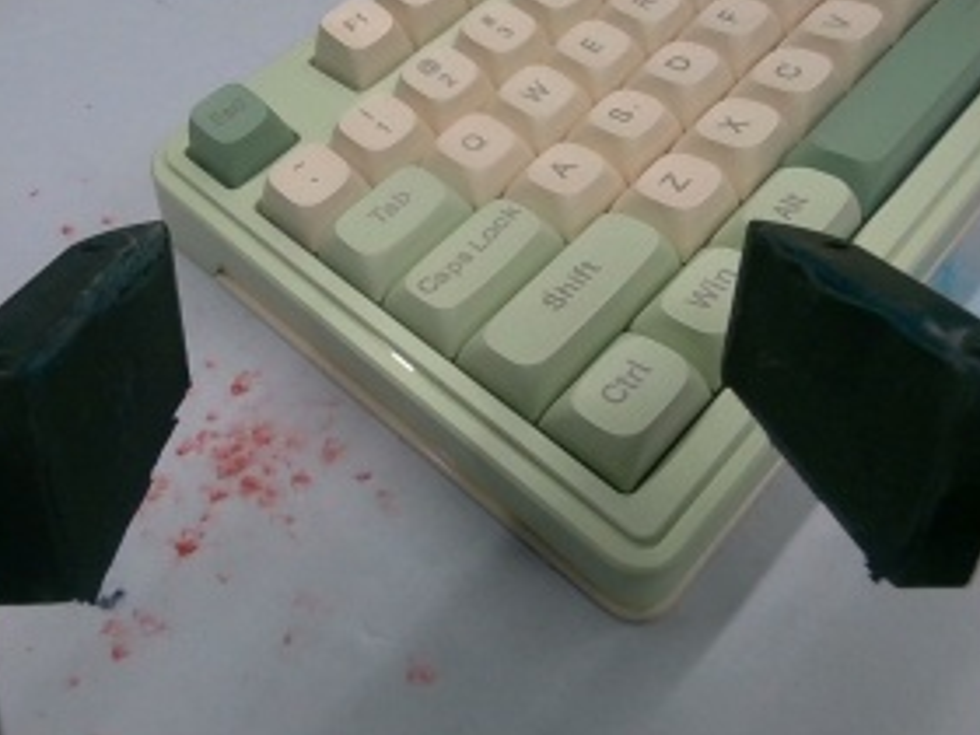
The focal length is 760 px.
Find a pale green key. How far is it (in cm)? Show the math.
Position in the image: (558, 323)
Opposite edges: (492, 391), (649, 227)
Size in pixels = √((649 − 492)² + (391 − 227)²) = 227 px
Actual size ≈ 4.1 cm
Distance from the camera = focal length × actual size ÷ size in pixels = 760 × 4.1 ÷ 227 = 13.7 cm
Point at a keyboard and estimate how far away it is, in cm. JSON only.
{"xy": [645, 71], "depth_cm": 15.8}
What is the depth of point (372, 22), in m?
0.17
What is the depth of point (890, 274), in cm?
8.4
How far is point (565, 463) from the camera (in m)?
0.12
